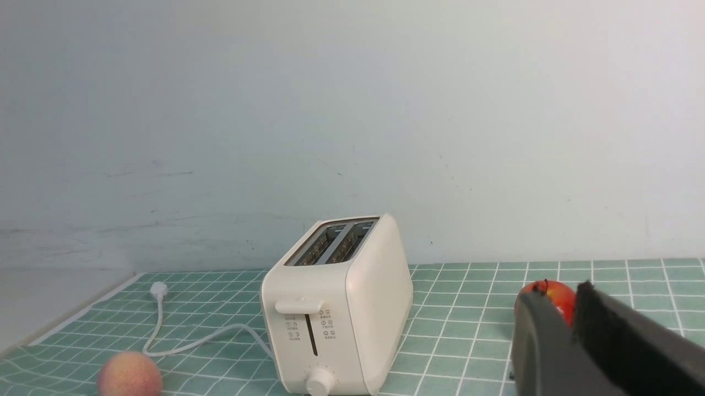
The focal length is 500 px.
What distance separates the surface at 370,189 from the camera? Give it in inches. Use a full sentence.
Answer: The distance between the camera and the surface at 370,189 comes out to 36.4 inches.
Tell which is farther away: the surface at 674,40 or the surface at 44,46. Use a full sentence.
Answer: Measured from the camera, the farther of the surface at 674,40 and the surface at 44,46 is the surface at 44,46.
Estimate how far from the lens the surface at 2,226 is. Give it in inches. Use a full sentence.
Answer: The surface at 2,226 has a depth from the camera of 57.3 inches.
Which is the closer of the two, the surface at 117,302 or the surface at 32,201? Use a full sentence.
Answer: Comparing the surface at 117,302 and the surface at 32,201, the smaller distance from the camera belongs to the surface at 117,302.
